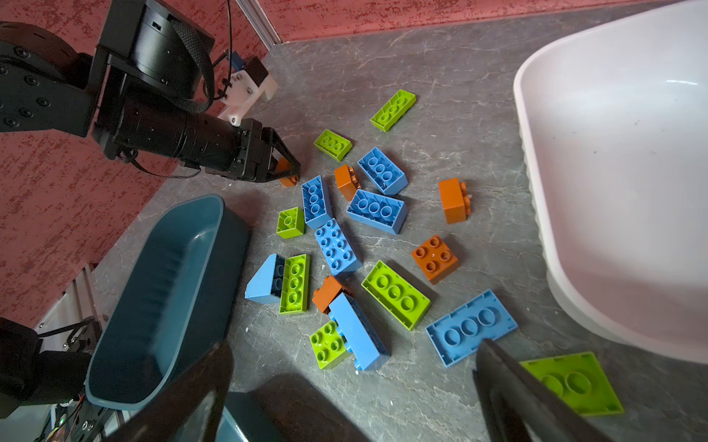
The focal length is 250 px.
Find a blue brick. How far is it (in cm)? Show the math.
Position in the image: (471, 327)
Endpoints: (435, 349), (505, 307)
Apparent span = sqrt((505 - 435)^2 + (349 - 307)^2) = 82 px
Real span ≈ 6.5 cm
Depth = focal length * real span / apparent span = 250 * 6.5 / 82 = 19.8 cm
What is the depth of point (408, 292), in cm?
24.0
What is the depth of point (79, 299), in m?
0.529
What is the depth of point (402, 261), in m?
0.266
